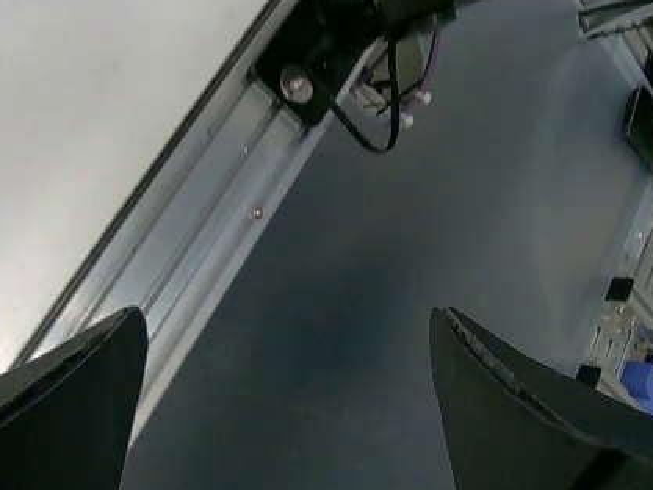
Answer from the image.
1. Which is farther away in this picture, the spot at (512, 440) or the spot at (364, 223)?
The spot at (364, 223)
2. checking depth order, the spot at (351, 318) or the spot at (77, 266) nearer the camera?
The spot at (77, 266)
3. Guess how far the spot at (382, 357) is from the lens.
53 centimeters
